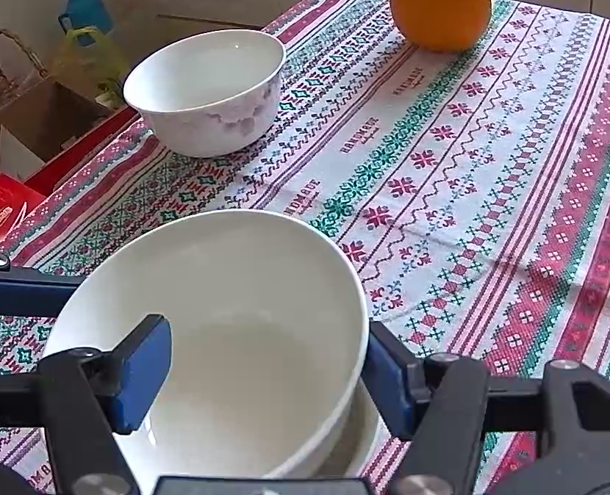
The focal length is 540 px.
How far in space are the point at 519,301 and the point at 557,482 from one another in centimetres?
21.0

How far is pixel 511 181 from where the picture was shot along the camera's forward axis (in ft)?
1.008

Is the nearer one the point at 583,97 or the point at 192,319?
the point at 192,319

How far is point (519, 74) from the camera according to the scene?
0.379m

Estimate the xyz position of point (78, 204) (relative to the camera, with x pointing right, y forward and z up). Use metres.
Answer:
(-0.159, 0.362, 0.029)

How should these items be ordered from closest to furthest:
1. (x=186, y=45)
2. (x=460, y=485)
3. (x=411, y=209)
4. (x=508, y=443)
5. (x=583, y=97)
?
(x=460, y=485) → (x=508, y=443) → (x=411, y=209) → (x=583, y=97) → (x=186, y=45)

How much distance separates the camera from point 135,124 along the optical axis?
1.359 ft

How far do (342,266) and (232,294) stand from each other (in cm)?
4.4

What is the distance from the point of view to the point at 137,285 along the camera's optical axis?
0.176 metres

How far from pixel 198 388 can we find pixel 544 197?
219mm

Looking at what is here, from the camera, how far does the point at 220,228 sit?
176mm

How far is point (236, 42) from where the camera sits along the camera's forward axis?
382 millimetres

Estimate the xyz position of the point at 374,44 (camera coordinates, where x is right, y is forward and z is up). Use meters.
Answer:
(0.061, 0.439, 0.170)

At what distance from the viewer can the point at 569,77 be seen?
36.2 centimetres

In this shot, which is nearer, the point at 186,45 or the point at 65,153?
the point at 186,45

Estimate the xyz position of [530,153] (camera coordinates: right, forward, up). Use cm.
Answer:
(14.1, 31.8, 5.6)

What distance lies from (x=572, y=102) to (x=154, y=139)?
0.305 metres

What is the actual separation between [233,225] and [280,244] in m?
0.017

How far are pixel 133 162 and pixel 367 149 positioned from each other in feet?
0.554

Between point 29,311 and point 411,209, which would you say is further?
point 411,209

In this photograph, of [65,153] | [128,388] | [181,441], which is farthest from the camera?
[65,153]

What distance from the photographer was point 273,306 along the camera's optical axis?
179 mm

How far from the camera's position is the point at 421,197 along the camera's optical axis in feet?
1.021
